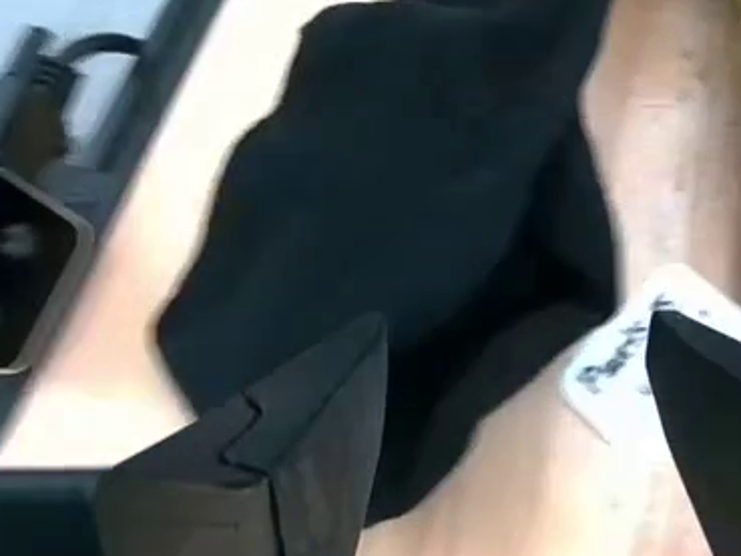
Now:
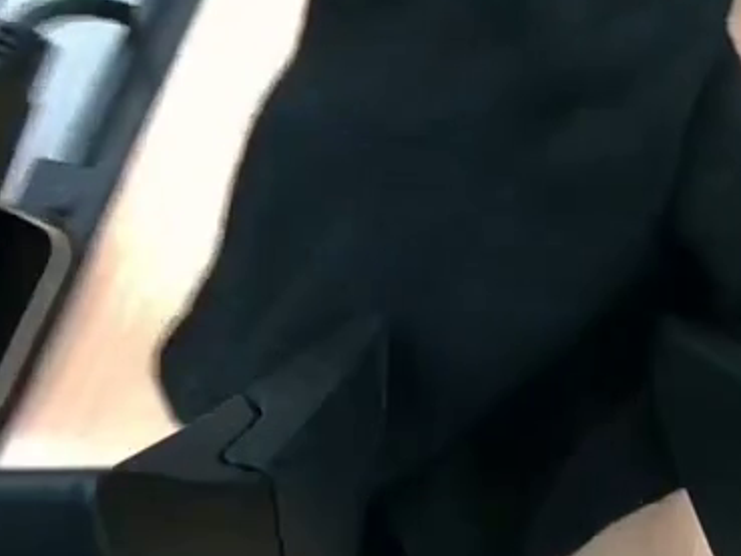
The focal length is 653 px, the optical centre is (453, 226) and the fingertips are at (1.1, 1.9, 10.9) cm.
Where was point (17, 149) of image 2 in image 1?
[56, 158]
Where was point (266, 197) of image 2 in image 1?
[242, 208]
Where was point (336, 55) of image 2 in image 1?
[307, 109]
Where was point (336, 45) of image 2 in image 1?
[308, 103]
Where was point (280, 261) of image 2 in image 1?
[256, 255]
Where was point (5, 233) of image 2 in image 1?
[52, 223]
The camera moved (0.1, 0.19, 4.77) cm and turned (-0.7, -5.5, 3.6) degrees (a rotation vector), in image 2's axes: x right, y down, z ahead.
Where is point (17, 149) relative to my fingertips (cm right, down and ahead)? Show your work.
Same point in image 1: (56, 158)
Lens distortion: small
With the camera's turn undone = (56, 158) rotated by (0.7, 5.5, -3.6) degrees = (133, 176)
Disparity in x = 133 - 17 = 116 px
Pixels from centre = 133 - 453 = -320 px
Depth = (focal length * move right - pixels from centre * move ahead) / disparity = (653 * 0.1 - (-320) * 4.77) / 116 = (65.3 - (-1526.4)) / 116 = 1591.7 / 116 = 13.7 cm
Right of the camera = (x - centre x) * depth / focal length = (17 - 453) * 13.7 / 653 = -9.1 cm
Down from the camera = (y - centre y) * depth / focal length = (149 - 226) * 13.7 / 653 = -1.6 cm
From the fingertips = (right, down, depth) - fingertips = (-9.1, -1.6, 13.7) - (1.1, 1.9, 10.9) = (-10.2, -3.5, 2.8) cm
Between the fingers? no
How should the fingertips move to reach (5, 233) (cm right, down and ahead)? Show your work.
Same point in image 1: (52, 223)
Lens distortion: small
With the camera's turn undone = (52, 223) rotated by (0.7, 5.5, -3.6) degrees = (134, 237)
Disparity in x = 134 - 5 = 129 px
Pixels from centre = 134 - 453 = -319 px
Depth = (focal length * move right - pixels from centre * move ahead) / disparity = (653 * 0.1 - (-319) * 4.77) / 129 = (65.3 - (-1521.63)) / 129 = 1586.93 / 129 = 12.3 cm
Right of the camera = (x - centre x) * depth / focal length = (5 - 453) * 12.3 / 653 = -8.4 cm
Down from the camera = (y - centre y) * depth / focal length = (233 - 226) * 12.3 / 653 = 0.1 cm
From the fingertips = (right, down, depth) - fingertips = (-8.4, 0.1, 12.3) - (1.1, 1.9, 10.9) = (-9.5, -1.8, 1.4) cm
Between the fingers? no
